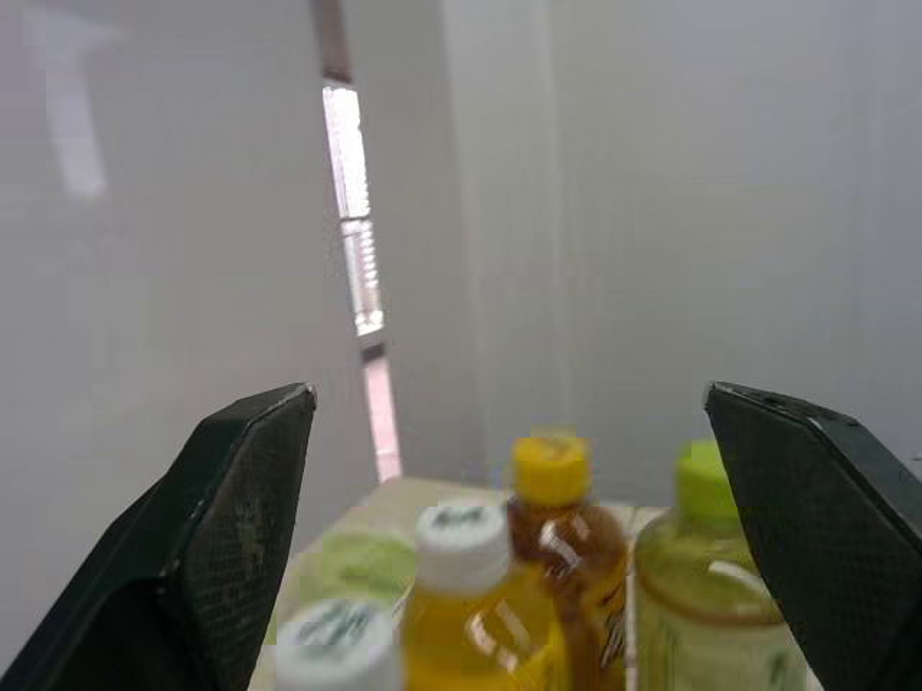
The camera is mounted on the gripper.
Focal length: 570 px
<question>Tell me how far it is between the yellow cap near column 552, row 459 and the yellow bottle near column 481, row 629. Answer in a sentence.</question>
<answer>As the crow flies, the yellow cap near column 552, row 459 to the yellow bottle near column 481, row 629 is 6.4 centimetres.</answer>
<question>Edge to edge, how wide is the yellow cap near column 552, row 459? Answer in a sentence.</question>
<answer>A gripper closing on the yellow cap near column 552, row 459 needs an opening of about 2.7 centimetres.</answer>
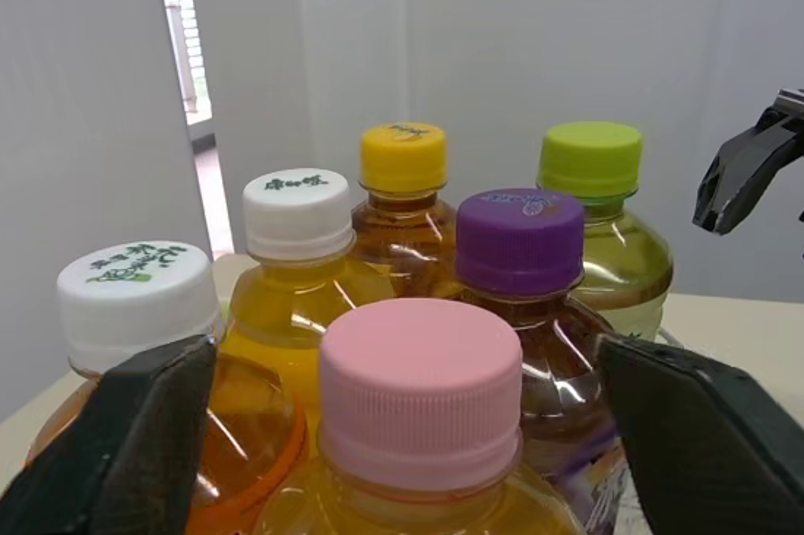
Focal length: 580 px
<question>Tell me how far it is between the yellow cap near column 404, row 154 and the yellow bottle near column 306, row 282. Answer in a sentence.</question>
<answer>As the crow flies, the yellow cap near column 404, row 154 to the yellow bottle near column 306, row 282 is 6.1 centimetres.</answer>
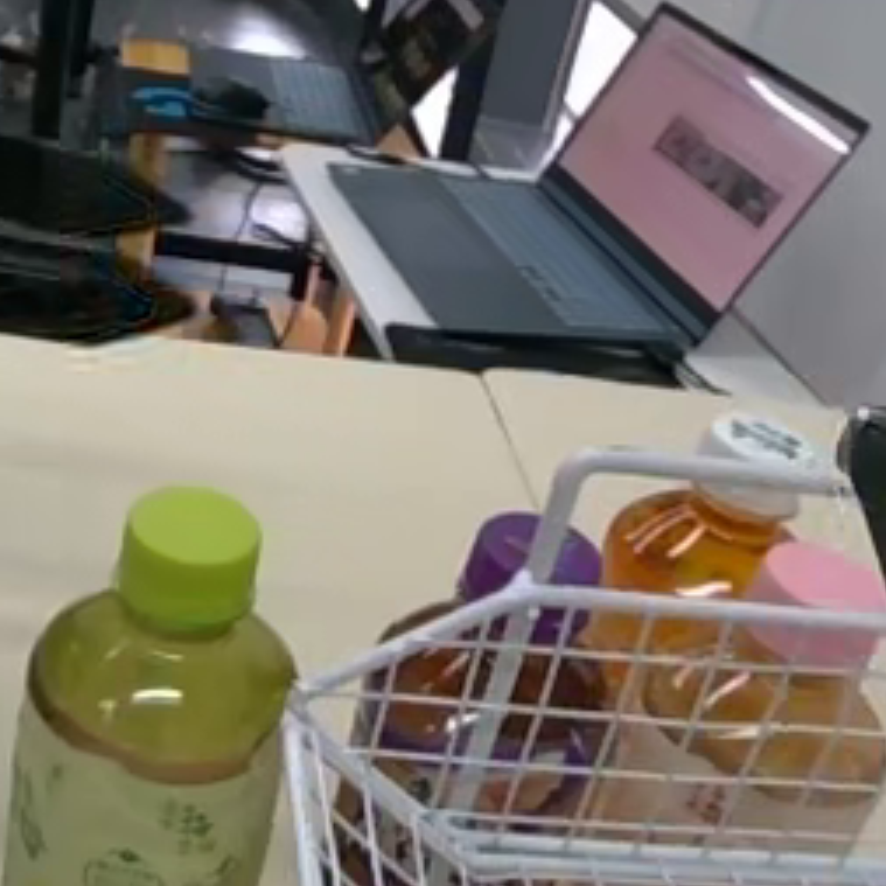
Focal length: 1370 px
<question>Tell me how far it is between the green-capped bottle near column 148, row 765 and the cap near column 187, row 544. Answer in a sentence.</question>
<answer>As the crow flies, the green-capped bottle near column 148, row 765 to the cap near column 187, row 544 is 4.9 centimetres.</answer>
